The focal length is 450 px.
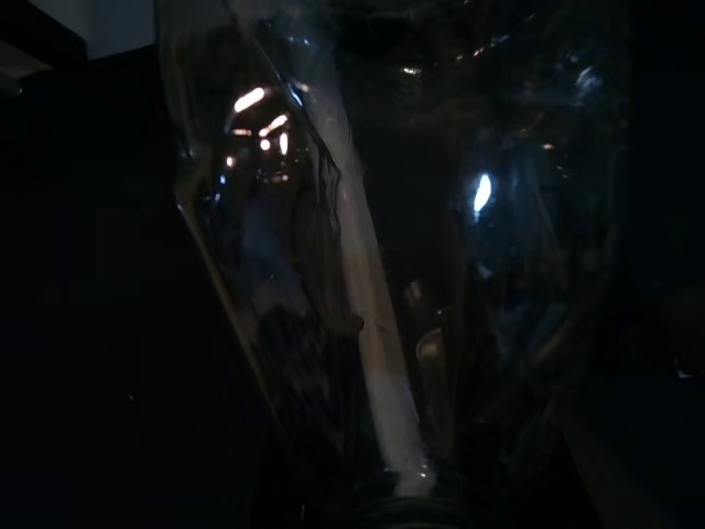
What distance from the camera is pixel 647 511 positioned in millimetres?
58

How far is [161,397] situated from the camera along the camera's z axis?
542mm

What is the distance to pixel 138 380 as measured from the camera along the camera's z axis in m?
0.547

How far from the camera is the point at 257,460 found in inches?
3.05

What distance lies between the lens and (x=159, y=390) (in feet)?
1.782

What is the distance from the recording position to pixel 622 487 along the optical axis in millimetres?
62

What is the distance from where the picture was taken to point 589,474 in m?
0.065
